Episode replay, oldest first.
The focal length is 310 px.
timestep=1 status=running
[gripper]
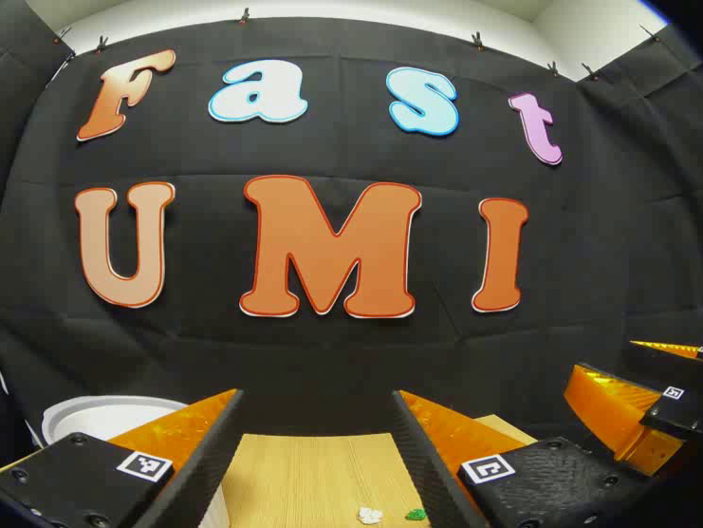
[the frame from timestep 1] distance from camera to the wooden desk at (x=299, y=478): 36 centimeters.
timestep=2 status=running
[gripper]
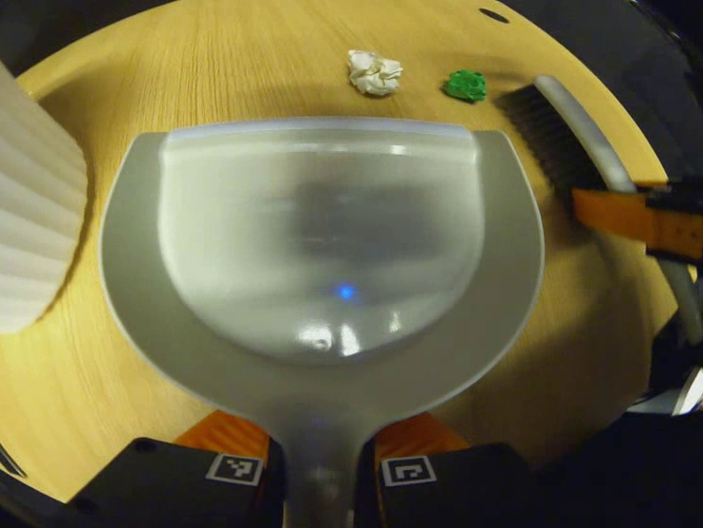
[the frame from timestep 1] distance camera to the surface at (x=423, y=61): 51 centimeters.
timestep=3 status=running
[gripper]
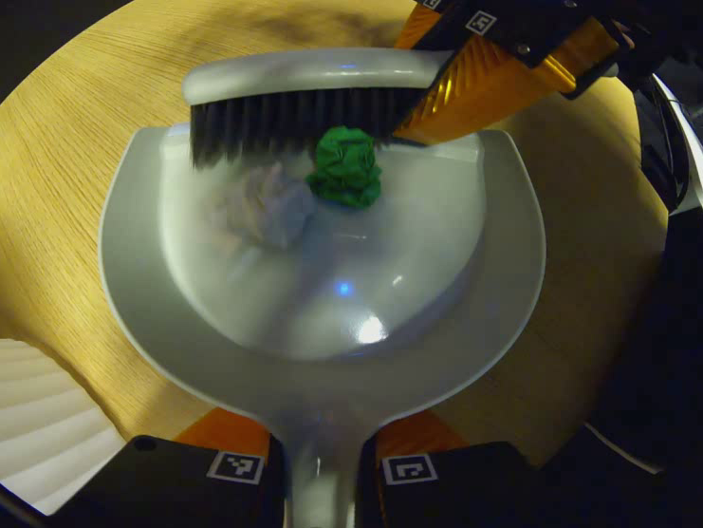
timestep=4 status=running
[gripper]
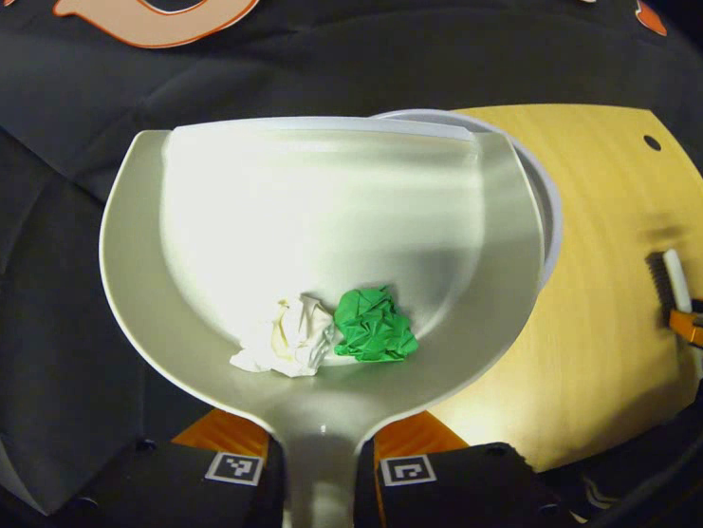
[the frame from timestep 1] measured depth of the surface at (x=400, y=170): 50 centimeters.
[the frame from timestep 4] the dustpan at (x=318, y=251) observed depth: 15 centimeters.
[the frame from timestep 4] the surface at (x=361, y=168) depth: 15 centimeters.
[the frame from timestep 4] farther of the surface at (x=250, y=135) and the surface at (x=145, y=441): The surface at (x=250, y=135).
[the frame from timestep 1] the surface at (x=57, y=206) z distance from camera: 38 centimeters.
